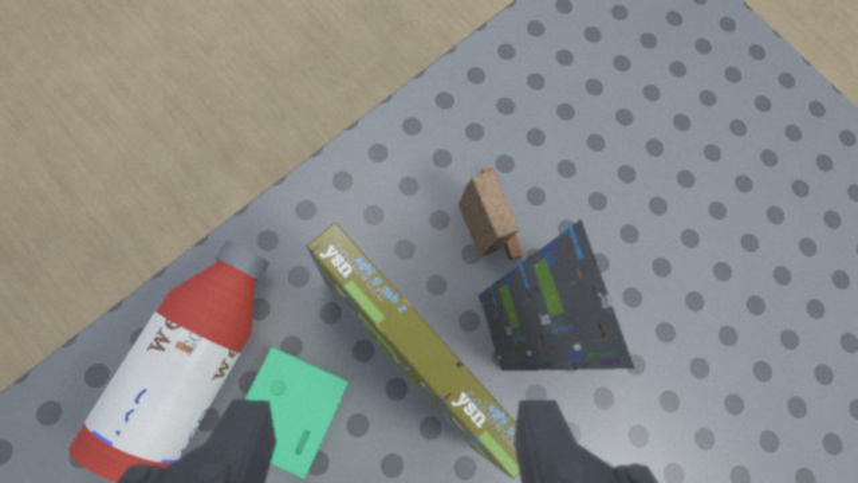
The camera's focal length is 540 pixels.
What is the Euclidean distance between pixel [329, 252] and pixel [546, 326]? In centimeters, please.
Roughly 10.9 cm

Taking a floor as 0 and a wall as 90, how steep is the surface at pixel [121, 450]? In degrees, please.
Roughly 12°

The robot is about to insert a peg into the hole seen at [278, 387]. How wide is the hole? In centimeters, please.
Roughly 1.0 cm

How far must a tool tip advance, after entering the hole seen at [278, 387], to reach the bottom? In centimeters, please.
Roughly 0.4 cm

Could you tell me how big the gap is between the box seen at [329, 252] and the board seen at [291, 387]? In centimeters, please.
Roughly 3.0 cm

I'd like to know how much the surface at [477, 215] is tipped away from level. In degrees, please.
Roughly 90°

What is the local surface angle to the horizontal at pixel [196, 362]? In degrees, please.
Roughly 33°

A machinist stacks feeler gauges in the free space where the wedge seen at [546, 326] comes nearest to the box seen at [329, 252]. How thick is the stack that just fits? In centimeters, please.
Roughly 3.0 cm

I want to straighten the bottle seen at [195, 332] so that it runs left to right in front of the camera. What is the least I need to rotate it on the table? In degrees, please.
Roughly 64°

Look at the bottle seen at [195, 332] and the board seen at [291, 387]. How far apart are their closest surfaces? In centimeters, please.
Roughly 1.6 cm

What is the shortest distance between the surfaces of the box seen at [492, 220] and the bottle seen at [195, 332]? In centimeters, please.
Roughly 13.4 cm

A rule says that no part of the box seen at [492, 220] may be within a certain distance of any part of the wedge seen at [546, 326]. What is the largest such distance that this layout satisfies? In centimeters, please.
Roughly 2.5 cm

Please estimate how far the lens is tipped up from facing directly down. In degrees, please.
Roughly 15°

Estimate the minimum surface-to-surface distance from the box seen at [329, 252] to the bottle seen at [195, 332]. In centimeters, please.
Roughly 3.3 cm

